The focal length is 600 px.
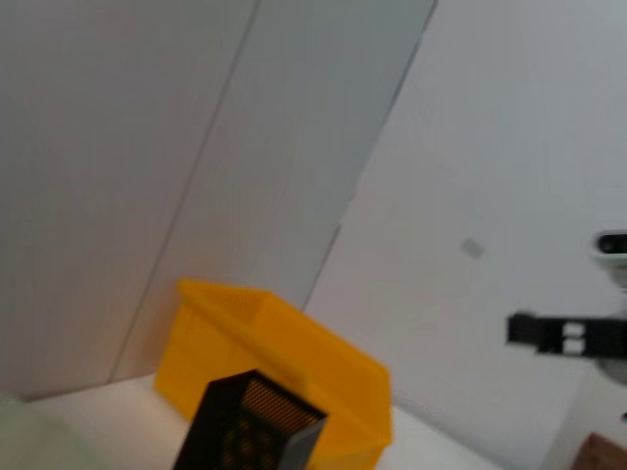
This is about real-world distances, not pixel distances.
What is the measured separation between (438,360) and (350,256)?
20.5 cm

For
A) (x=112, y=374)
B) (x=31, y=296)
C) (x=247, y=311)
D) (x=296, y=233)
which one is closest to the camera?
(x=31, y=296)

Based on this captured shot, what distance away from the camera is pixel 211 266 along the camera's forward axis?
0.654 m

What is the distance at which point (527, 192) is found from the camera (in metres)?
0.851

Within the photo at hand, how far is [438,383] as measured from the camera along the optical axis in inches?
35.01

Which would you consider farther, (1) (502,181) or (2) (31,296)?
(1) (502,181)

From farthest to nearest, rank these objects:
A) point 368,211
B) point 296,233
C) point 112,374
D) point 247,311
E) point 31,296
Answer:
1. point 368,211
2. point 296,233
3. point 247,311
4. point 112,374
5. point 31,296

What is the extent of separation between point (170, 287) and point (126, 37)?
25.7 centimetres

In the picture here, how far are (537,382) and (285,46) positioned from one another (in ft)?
1.896

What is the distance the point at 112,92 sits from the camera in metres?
0.447

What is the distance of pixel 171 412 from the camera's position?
58.1 cm

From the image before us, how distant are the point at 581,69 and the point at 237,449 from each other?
0.706 m

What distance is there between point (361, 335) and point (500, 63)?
45.2cm

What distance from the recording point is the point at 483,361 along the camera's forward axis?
2.848 ft

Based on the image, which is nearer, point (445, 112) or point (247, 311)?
point (247, 311)

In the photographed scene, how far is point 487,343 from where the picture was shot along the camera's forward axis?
34.13 inches

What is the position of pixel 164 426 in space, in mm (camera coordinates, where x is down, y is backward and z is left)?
(173, -552, 131)

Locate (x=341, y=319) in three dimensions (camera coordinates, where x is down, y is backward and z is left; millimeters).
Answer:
(129, -937, -54)

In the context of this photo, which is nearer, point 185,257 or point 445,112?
point 185,257

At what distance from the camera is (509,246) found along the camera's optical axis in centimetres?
85.8

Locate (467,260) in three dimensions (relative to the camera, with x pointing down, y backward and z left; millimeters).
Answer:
(34, -876, -235)

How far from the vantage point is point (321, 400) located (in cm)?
61.9

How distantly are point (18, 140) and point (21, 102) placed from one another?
0.026 m
